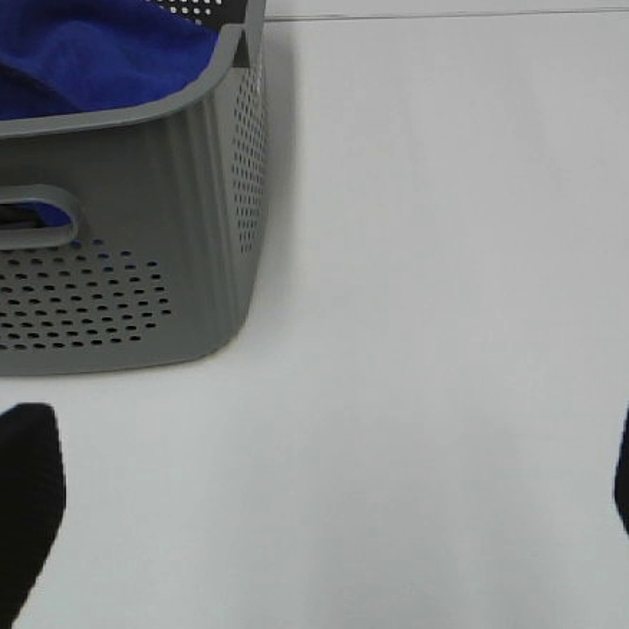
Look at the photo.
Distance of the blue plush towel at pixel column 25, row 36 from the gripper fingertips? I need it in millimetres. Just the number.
449

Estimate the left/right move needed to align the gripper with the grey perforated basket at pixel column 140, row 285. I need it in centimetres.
left: 9.5

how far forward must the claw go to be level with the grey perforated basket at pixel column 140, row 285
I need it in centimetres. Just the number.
22.2

